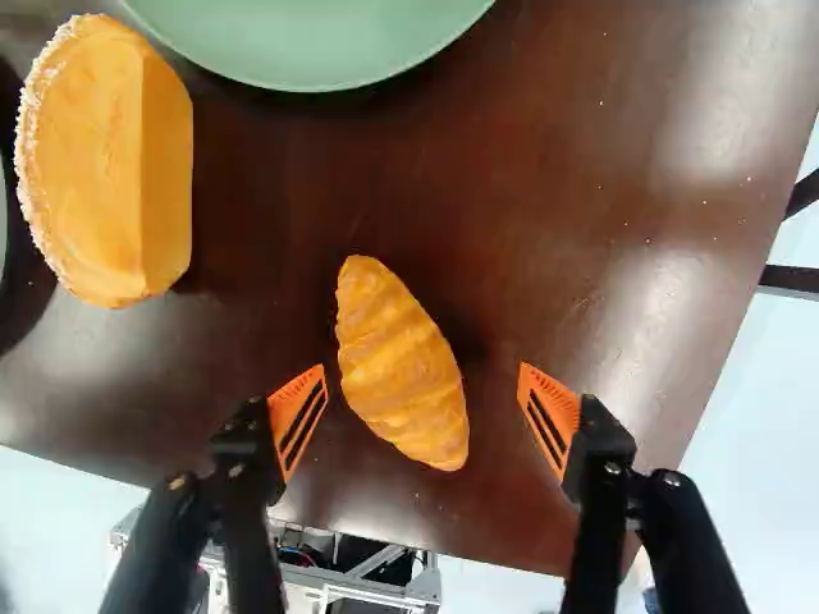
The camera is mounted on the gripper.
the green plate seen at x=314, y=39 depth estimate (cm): 16.2
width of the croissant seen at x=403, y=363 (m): 0.064
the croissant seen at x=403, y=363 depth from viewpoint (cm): 15.9
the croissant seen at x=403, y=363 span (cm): 11.3
